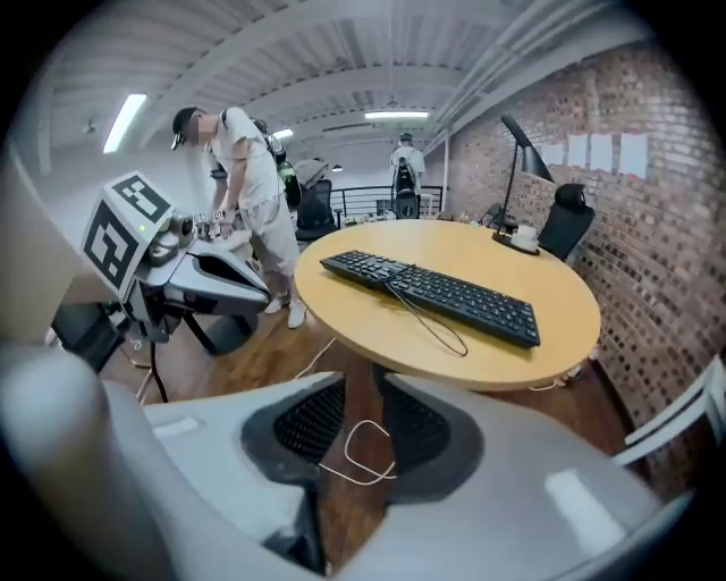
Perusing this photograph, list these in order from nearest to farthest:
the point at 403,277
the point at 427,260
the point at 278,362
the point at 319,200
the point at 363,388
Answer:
1. the point at 403,277
2. the point at 427,260
3. the point at 363,388
4. the point at 278,362
5. the point at 319,200

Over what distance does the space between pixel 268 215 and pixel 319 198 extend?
1104mm

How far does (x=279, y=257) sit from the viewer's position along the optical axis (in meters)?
1.210

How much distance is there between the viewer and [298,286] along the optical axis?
37.0 centimetres

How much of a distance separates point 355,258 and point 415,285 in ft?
0.588

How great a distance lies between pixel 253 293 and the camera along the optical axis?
0.542 feet

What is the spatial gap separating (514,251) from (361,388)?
986mm

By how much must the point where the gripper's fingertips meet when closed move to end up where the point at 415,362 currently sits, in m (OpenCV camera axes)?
(0.068, 0.039, 0.090)

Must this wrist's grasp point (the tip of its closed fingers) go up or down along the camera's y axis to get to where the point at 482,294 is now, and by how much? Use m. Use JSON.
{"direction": "up", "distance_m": 0.041}

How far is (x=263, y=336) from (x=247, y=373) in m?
0.360

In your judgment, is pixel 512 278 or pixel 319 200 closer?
pixel 512 278

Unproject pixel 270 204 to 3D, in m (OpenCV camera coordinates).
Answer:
(-0.642, -0.558, 1.008)

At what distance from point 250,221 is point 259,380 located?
42.72 inches

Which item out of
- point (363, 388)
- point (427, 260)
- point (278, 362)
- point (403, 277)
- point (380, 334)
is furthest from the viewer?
point (278, 362)

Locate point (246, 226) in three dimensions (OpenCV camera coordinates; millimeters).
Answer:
(-878, -451, 1081)

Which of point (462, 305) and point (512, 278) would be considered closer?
point (462, 305)

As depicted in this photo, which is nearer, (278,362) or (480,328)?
(480,328)

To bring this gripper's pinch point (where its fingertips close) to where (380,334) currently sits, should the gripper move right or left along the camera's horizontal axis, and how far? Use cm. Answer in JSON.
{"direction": "right", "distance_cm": 2.8}

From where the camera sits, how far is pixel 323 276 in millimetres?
404

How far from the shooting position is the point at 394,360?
0.667 feet

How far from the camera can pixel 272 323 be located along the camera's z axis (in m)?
1.397

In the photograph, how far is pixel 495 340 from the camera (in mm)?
208

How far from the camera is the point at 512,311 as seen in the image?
0.221 meters

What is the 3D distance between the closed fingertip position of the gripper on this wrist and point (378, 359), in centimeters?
11.9

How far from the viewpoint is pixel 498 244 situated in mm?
578

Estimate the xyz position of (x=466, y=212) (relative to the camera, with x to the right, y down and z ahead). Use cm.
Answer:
(210.8, -156.1, 312.1)

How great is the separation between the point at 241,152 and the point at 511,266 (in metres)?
1.349
